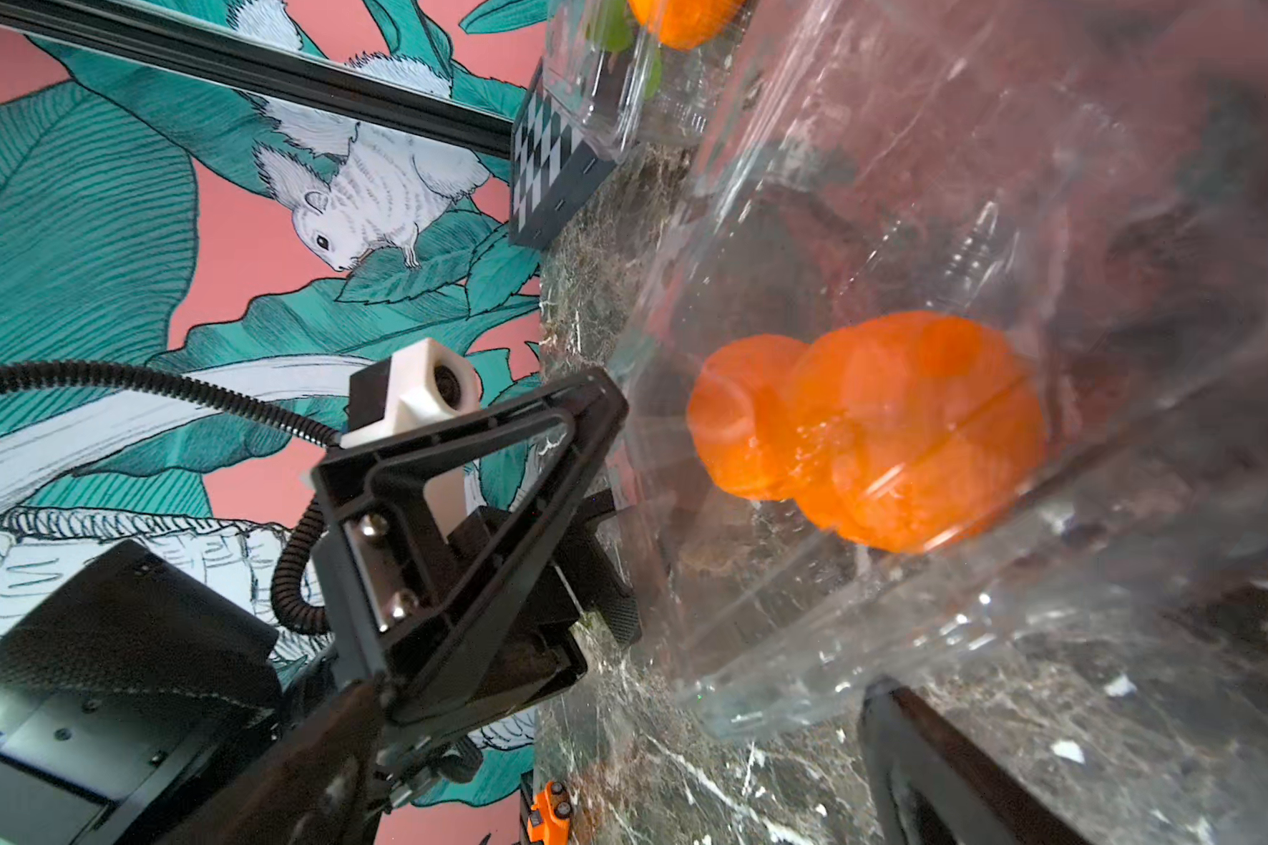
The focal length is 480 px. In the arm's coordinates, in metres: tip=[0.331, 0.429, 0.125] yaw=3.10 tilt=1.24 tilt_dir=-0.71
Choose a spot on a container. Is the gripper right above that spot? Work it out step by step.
Container: at (1028, 163)
Spot straight below the gripper: (967, 646)
Offset right in the image ≈ 0.030 m
Offset up in the image ≈ 0.121 m
Image right, in the arm's axes = (cos(yaw), sin(yaw)) = (cos(3.10), sin(3.10)) = (-0.999, 0.042)
Image up, in the arm's axes = (-sin(yaw), cos(yaw)) = (-0.042, -0.999)
Move = offset right × image right + offset up × image up = 0.030 × (-0.999, 0.042) + 0.121 × (-0.042, -0.999) = (-0.035, -0.120) m
New position = tip + move = (0.331, 0.429) + (-0.035, -0.120) = (0.296, 0.309) m
Distance to move = √((-0.035)² + (-0.120)²) = 0.125 m
Lined up (within 0.02 m)? 0.125 ≥ 0.02, so no
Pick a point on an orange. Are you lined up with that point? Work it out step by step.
Orange: at (694, 14)
Spot straight below the gripper: (967, 646)
Offset right in the image ≈ -0.065 m
Offset up in the image ≈ 0.241 m
Image right, in the arm's axes = (cos(yaw), sin(yaw)) = (cos(3.10), sin(3.10)) = (-0.999, 0.042)
Image up, in the arm's axes = (-sin(yaw), cos(yaw)) = (-0.042, -0.999)
Move = offset right × image right + offset up × image up = -0.065 × (-0.999, 0.042) + 0.241 × (-0.042, -0.999) = (0.055, -0.243) m
New position = tip + move = (0.331, 0.429) + (0.055, -0.243) = (0.386, 0.186) m
Distance to move = √(0.055² + (-0.243)²) = 0.249 m
Lined up (within 0.02 m)? 0.249 ≥ 0.02, so no
